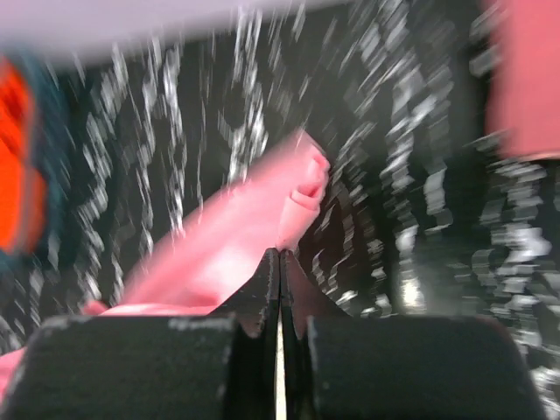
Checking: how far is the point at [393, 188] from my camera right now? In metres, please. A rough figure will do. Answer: 0.42 metres
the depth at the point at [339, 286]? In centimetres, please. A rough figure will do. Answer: 42 centimetres
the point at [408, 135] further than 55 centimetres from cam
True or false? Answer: false
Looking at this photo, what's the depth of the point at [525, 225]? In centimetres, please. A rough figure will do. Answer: 37 centimetres
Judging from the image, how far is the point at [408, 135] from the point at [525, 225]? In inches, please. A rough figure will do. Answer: 6 inches
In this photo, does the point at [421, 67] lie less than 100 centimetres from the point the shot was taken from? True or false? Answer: true
